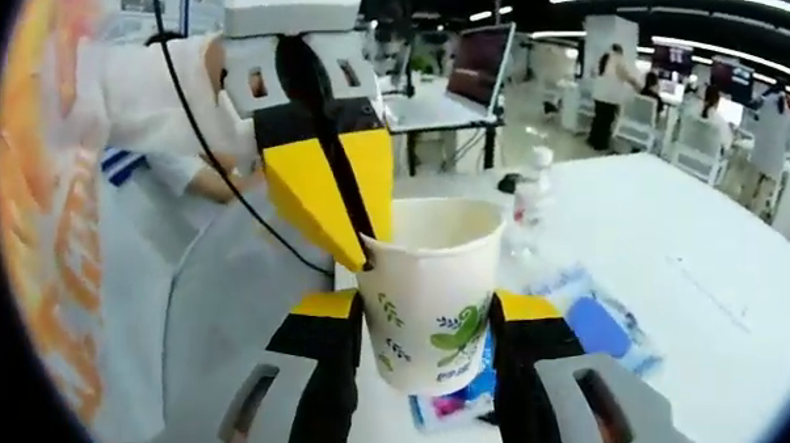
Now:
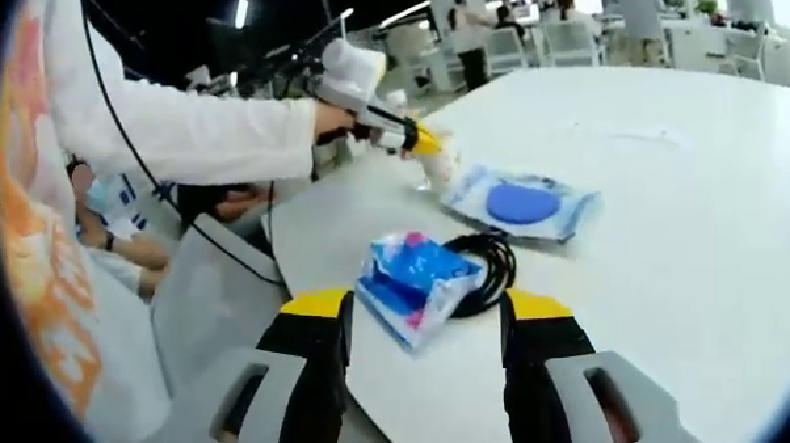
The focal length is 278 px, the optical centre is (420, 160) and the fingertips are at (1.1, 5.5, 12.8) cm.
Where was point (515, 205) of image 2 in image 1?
[591, 330]
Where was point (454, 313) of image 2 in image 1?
[483, 416]
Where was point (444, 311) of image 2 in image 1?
[474, 410]
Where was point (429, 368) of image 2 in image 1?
out of view
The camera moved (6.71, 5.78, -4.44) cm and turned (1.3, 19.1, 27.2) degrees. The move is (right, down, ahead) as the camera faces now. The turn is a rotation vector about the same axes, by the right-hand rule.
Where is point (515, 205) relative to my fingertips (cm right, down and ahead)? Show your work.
In image 1: (591, 330)
Lens distortion: too large to triangulate
Estimated depth ≈ 35.5 cm
Right of the camera ≈ 12.6 cm
Down from the camera ≈ 5.9 cm
Offset = (right, down, depth) - fingertips = (12.6, 5.9, 35.5) - (1.1, 5.5, 12.8) = (11.5, 0.4, 22.7) cm
If I closed now, would that point be between the fingertips? no
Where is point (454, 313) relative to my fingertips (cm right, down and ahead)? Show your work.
In image 1: (483, 416)
Lens distortion: too large to triangulate
Estimated depth ≈ 24.3 cm
Right of the camera ≈ 3.3 cm
Down from the camera ≈ 15.1 cm
Offset = (right, down, depth) - fingertips = (3.3, 15.1, 24.3) - (1.1, 5.5, 12.8) = (2.2, 9.6, 11.5) cm
If I closed now, would that point be between the fingertips? no
